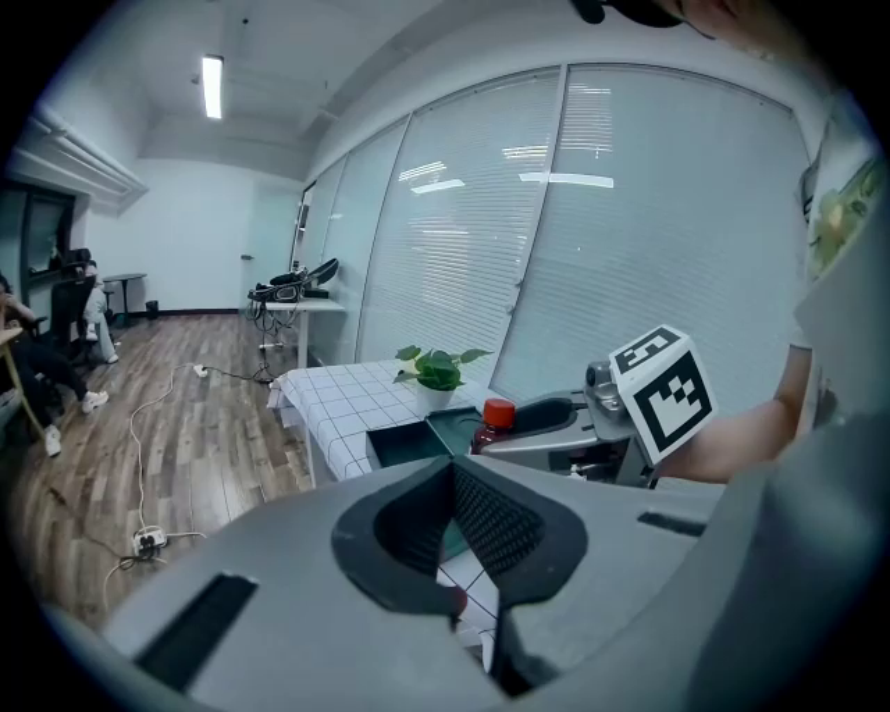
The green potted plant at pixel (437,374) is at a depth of 50.4 cm.
